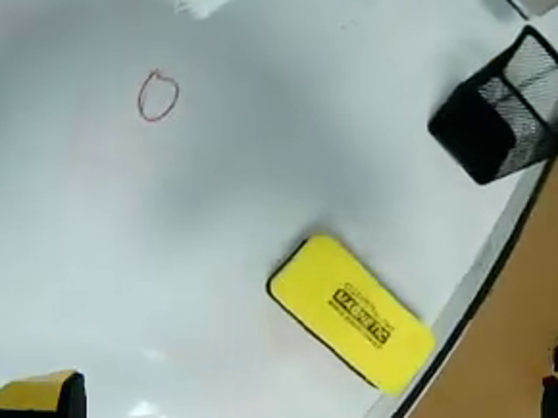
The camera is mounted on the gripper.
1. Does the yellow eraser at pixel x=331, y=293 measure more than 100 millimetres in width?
No.
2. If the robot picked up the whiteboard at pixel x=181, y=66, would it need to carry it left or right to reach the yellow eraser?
Right.
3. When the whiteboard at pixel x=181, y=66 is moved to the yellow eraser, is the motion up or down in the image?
Down.
